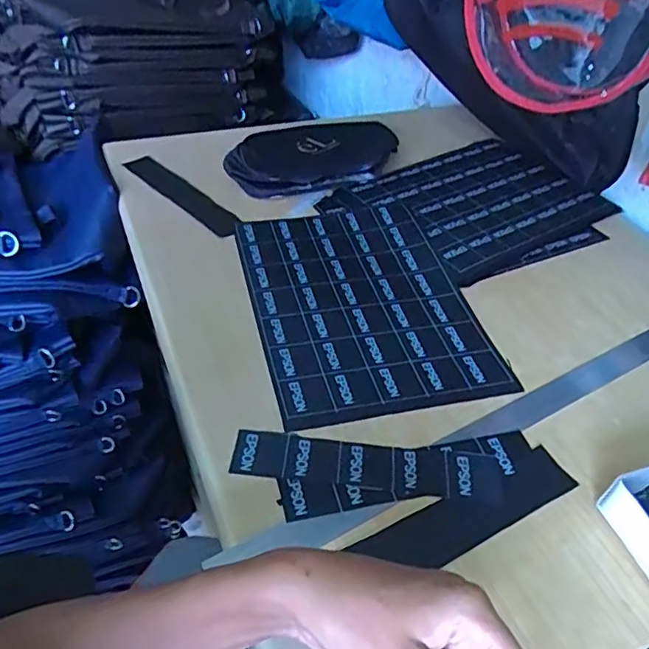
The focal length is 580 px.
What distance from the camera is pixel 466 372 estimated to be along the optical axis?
0.511 m

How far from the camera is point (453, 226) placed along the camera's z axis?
0.670m

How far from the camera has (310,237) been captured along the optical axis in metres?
0.647

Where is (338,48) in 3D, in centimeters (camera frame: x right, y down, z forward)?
(3.1, -60.0, 125.8)

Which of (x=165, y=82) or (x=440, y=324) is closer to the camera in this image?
(x=440, y=324)

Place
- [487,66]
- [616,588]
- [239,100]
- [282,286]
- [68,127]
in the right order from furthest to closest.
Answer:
[239,100] > [68,127] > [487,66] > [282,286] > [616,588]

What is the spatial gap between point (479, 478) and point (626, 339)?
23.6cm

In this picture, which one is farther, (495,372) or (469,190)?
(469,190)

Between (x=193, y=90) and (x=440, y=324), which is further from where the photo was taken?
(x=193, y=90)

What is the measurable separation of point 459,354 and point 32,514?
0.633m

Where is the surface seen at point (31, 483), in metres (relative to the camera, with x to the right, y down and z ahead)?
(-0.397, 0.215, 0.784)

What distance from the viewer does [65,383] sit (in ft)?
2.447

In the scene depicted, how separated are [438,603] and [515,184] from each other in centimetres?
61.5

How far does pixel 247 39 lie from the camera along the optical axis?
1.003 meters

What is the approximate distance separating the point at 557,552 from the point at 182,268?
0.524m

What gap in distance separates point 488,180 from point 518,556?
512 mm

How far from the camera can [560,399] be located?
49.3 centimetres

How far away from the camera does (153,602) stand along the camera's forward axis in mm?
291

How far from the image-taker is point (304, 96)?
4.660 feet

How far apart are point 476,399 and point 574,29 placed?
42.5 centimetres

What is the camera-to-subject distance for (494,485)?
426 mm

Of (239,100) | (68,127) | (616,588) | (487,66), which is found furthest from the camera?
(239,100)

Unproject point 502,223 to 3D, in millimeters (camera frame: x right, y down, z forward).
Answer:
(210, -119, 682)
